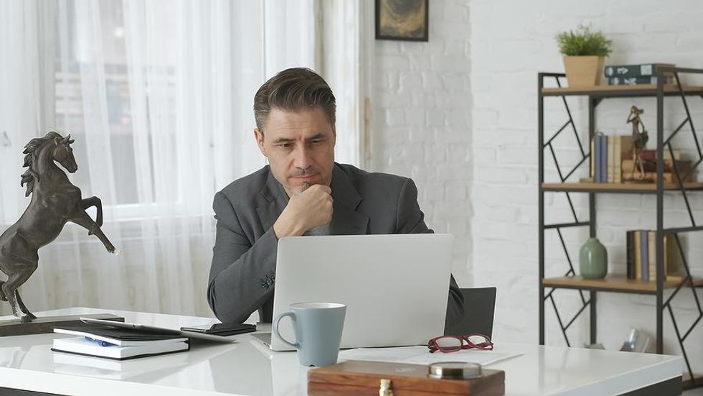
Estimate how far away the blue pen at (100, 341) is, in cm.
182.1
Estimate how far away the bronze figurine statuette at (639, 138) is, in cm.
410.9
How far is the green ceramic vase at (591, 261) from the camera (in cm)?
421.1
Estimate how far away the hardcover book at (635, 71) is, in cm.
407.0
